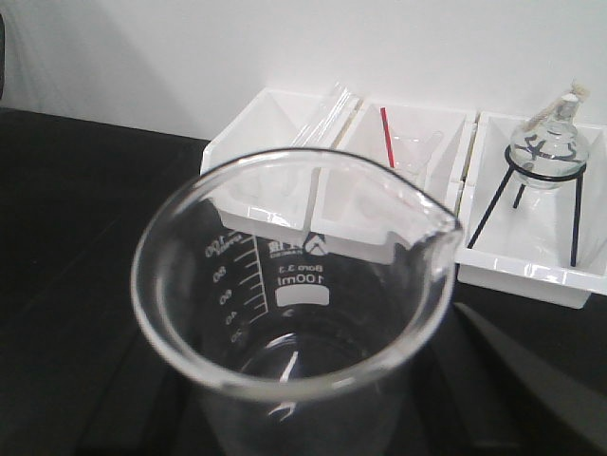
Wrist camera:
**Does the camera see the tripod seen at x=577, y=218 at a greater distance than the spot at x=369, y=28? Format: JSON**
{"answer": false}

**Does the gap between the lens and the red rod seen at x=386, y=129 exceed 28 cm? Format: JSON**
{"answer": true}

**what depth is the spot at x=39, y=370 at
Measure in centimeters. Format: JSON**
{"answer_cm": 49.9}

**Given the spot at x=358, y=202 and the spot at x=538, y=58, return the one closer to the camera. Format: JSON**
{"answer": "spot at x=358, y=202"}

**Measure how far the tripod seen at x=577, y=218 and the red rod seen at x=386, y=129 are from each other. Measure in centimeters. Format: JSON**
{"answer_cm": 24.1}

